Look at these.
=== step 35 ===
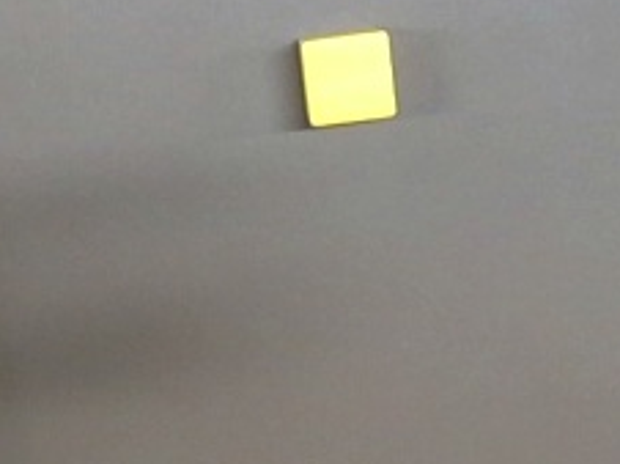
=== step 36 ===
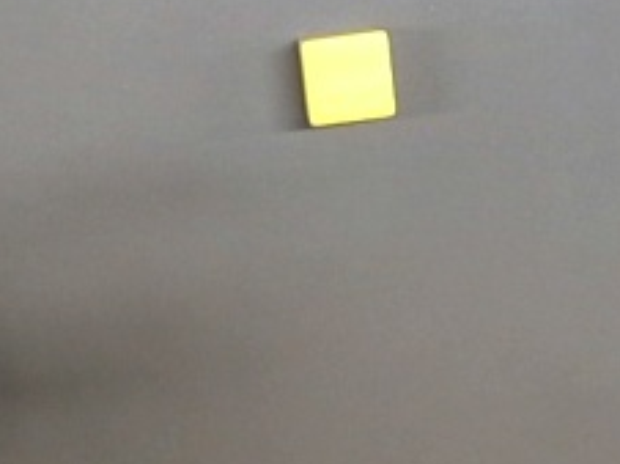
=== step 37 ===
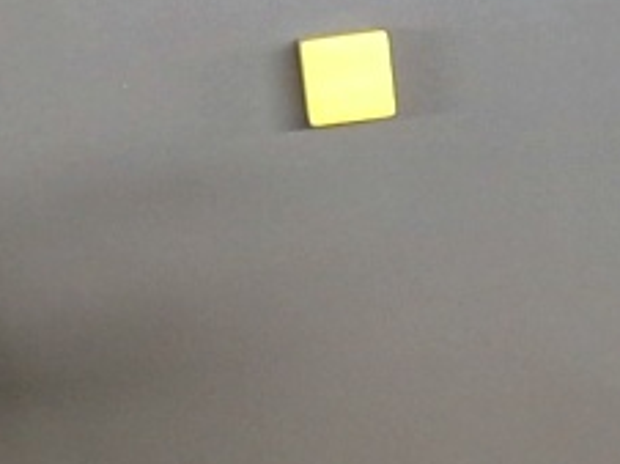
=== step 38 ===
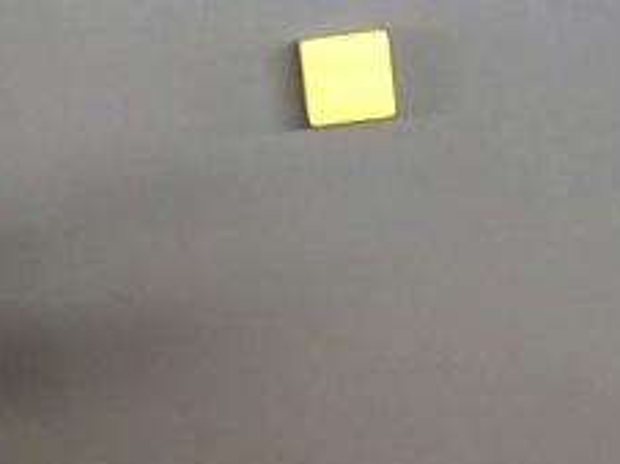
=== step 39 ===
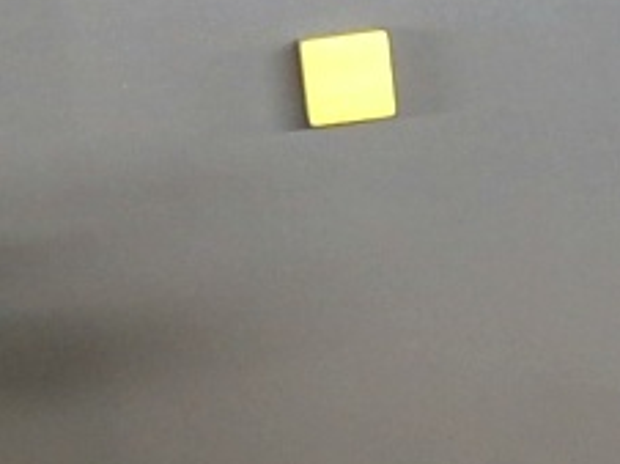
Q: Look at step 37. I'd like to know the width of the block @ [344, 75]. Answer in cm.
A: 5.4 cm
